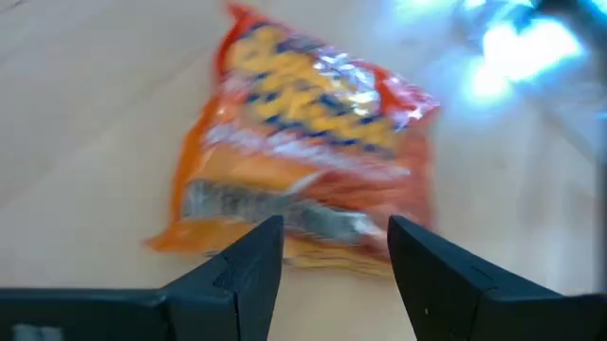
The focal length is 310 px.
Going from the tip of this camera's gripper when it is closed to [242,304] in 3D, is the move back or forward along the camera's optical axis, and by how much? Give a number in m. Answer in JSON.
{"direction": "back", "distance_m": 0.048}

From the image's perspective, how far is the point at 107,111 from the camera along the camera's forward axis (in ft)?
0.454

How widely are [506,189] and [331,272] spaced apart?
0.170 meters

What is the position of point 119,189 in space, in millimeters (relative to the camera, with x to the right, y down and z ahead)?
(-79, 7, 129)

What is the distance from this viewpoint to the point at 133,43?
6.07 inches

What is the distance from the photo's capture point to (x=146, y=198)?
133 mm

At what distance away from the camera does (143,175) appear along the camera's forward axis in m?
0.135

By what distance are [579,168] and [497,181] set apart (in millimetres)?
135

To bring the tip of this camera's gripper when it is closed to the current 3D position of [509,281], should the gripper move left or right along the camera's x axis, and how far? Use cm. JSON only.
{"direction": "right", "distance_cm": 3.1}

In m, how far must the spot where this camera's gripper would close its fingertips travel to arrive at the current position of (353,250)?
0.040

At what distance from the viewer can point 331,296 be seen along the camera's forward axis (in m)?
0.151

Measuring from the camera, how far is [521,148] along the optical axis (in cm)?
26.8

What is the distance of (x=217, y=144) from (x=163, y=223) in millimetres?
44

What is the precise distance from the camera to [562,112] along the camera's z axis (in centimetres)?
32.5

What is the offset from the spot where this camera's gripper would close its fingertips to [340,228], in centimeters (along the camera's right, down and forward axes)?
(0.6, 0.6, 2.9)

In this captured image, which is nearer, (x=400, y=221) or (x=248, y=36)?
(x=400, y=221)

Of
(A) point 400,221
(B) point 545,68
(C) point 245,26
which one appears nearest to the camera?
(A) point 400,221

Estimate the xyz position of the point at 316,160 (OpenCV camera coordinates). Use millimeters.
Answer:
(4, -6, 133)

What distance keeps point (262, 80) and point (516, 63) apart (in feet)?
1.018

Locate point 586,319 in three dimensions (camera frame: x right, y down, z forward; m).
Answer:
(0.035, 0.018, 0.038)

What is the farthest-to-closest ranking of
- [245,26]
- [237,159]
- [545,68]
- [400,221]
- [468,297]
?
[545,68] → [245,26] → [237,159] → [400,221] → [468,297]

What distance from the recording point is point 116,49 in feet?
0.490

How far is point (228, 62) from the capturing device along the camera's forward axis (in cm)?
13.4

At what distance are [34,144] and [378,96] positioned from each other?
0.156 m

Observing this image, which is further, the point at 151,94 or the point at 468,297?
the point at 151,94

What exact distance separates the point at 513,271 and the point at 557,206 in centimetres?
9.6

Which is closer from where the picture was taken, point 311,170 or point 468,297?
point 468,297
